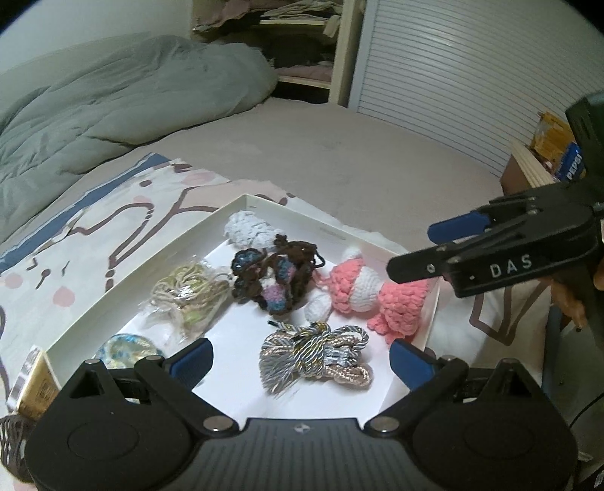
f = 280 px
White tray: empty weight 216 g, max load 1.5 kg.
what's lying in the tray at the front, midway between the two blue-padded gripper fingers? a tied bundle of greyish cord
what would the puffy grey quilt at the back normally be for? It's for keeping someone warm in bed.
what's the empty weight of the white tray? 216 g
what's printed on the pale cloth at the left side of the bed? It has brown line-drawn cartoon shapes with pink cheek spots.
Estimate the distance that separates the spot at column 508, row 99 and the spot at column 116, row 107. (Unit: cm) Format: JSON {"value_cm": 118.4}
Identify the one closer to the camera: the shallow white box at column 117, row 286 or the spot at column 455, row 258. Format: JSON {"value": "spot at column 455, row 258"}
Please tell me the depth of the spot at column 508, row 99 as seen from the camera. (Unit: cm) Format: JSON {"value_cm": 60.3}
